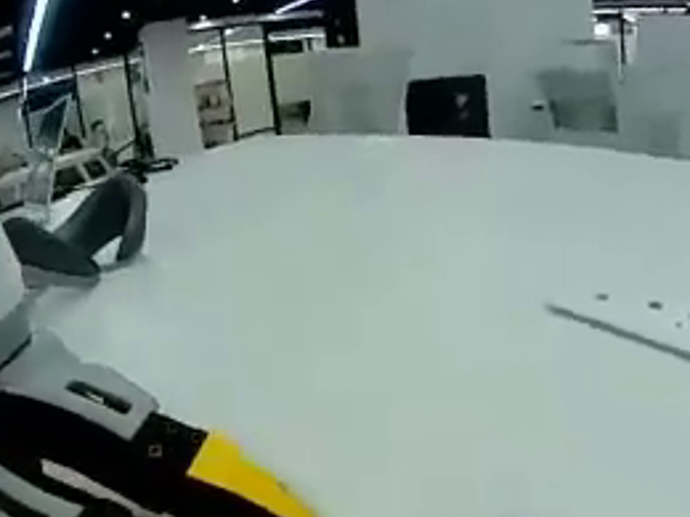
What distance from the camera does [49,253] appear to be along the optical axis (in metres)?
0.48

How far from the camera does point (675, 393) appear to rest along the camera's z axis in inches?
9.04

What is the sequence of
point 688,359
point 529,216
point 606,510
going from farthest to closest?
point 529,216
point 688,359
point 606,510

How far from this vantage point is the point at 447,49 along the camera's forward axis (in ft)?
9.54

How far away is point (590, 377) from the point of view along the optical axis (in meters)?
0.26

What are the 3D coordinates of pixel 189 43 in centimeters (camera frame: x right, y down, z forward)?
(-213.8, -295.3, 702.5)

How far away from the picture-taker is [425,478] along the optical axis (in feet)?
0.68

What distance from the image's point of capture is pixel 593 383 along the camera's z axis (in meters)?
0.25

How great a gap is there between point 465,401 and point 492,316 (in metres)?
0.10

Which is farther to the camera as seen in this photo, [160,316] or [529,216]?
[529,216]

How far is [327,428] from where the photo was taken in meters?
0.25

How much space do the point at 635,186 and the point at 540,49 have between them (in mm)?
2627

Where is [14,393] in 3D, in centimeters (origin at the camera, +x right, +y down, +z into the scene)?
(-12.0, 4.3, 17.2)

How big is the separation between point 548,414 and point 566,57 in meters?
2.58

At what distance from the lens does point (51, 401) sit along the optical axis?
0.17 meters

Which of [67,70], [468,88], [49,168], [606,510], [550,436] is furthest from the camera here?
[67,70]

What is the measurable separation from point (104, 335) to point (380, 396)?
24.7 cm

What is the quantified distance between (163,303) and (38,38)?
659.4cm

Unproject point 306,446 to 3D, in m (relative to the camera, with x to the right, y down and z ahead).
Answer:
(-0.018, 0.084, 0.240)

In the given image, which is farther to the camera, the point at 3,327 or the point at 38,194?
the point at 38,194

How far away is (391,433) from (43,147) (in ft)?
3.71

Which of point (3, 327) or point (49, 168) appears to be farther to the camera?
point (49, 168)

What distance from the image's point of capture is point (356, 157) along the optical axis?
1.14 m
